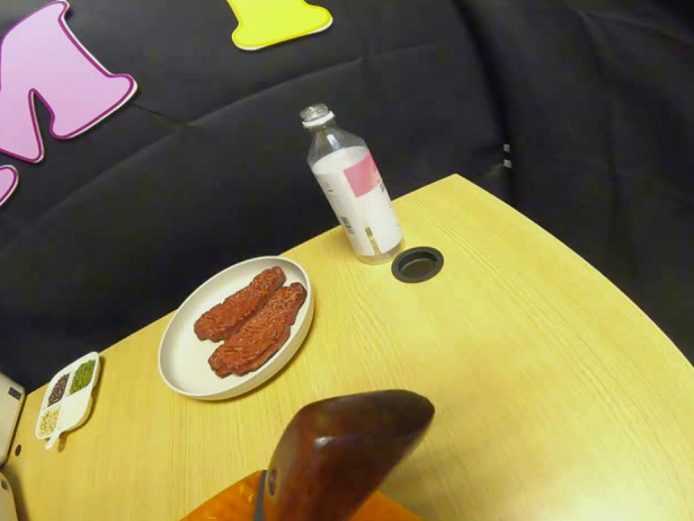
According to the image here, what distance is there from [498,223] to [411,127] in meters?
0.315

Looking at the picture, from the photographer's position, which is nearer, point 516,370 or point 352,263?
point 516,370

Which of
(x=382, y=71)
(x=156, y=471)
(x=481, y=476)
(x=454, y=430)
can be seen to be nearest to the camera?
(x=481, y=476)

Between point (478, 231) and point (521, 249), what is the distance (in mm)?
55

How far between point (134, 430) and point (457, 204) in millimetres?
472

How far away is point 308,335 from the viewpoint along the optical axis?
1.089 ft

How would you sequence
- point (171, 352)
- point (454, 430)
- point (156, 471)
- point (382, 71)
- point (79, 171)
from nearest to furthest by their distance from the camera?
1. point (454, 430)
2. point (156, 471)
3. point (171, 352)
4. point (79, 171)
5. point (382, 71)

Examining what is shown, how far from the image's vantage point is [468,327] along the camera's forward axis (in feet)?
0.883

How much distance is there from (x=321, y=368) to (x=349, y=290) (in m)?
0.101

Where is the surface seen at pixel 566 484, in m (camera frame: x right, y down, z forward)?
(0.137, 0.135, 0.142)

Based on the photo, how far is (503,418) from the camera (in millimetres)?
197

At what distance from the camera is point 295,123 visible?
51.3 centimetres

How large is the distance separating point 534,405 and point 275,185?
48.5 centimetres

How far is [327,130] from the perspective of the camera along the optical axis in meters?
0.312

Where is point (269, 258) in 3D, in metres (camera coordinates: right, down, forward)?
(-0.091, -0.003, 0.424)

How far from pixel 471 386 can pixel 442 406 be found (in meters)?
0.026

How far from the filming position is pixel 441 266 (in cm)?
33.6

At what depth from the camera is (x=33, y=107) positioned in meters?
0.331

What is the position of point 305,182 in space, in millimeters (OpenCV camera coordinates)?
(-62, -143, 563)

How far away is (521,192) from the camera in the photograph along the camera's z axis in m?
0.694

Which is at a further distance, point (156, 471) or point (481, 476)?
point (156, 471)

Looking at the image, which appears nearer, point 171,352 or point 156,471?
point 156,471

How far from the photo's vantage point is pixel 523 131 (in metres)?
0.599
